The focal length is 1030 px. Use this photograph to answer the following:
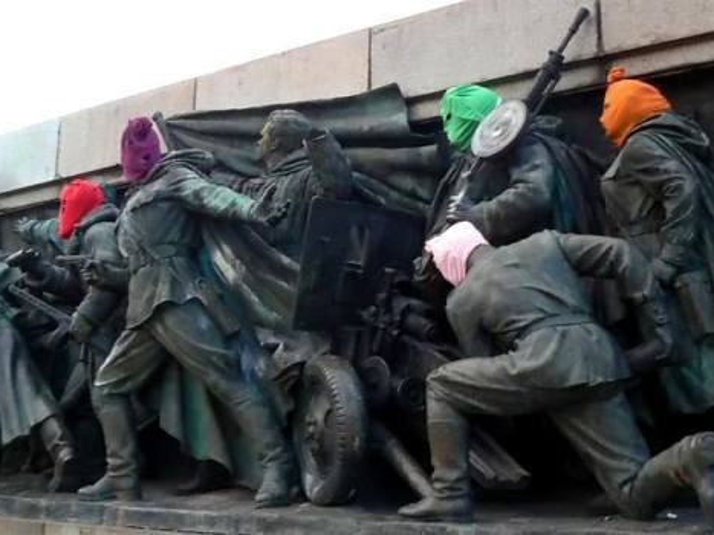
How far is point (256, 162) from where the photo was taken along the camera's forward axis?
6654mm

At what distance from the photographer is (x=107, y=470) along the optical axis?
622cm

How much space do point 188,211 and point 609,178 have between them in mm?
2511

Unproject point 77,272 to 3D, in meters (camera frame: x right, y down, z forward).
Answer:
(-1.93, 0.04, 7.13)

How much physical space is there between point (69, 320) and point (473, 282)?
3.76 metres

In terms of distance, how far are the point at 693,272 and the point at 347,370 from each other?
173 centimetres

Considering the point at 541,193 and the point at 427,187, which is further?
the point at 427,187

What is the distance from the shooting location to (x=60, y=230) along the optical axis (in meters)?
7.24

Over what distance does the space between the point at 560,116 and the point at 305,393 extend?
6.68 ft

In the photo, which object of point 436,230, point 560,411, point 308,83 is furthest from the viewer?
point 308,83

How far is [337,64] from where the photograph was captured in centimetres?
660

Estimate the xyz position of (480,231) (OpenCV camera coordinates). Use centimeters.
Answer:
(60, -17, 496)

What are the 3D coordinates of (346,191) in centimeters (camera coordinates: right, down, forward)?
(-6, -39, 535)

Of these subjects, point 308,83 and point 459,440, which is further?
point 308,83

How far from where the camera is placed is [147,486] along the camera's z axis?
655cm

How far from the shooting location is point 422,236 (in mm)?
5620

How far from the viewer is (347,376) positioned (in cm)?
512

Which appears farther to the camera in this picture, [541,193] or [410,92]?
[410,92]

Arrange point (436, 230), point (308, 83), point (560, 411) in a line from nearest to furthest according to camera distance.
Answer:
point (560, 411)
point (436, 230)
point (308, 83)

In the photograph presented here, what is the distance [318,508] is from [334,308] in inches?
40.4

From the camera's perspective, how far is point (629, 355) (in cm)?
438

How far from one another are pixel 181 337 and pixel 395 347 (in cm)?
129

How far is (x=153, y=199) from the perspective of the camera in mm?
6025
